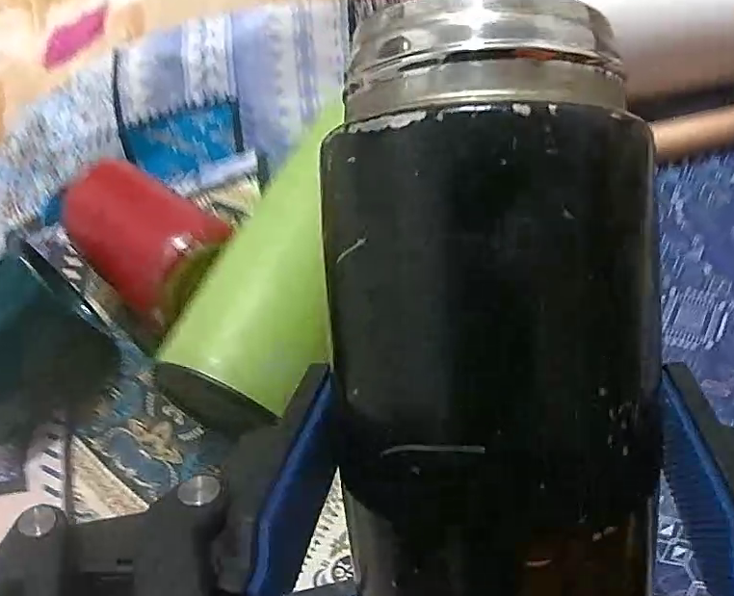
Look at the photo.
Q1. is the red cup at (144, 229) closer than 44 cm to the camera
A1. Yes.

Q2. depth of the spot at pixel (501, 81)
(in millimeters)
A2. 85 mm.

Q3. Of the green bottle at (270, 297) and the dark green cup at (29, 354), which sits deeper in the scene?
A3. The dark green cup.

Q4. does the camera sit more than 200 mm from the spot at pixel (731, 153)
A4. Yes.

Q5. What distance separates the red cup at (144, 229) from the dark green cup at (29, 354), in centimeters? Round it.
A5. 8 cm.

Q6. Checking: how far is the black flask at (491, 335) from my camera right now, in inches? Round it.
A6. 3 in.

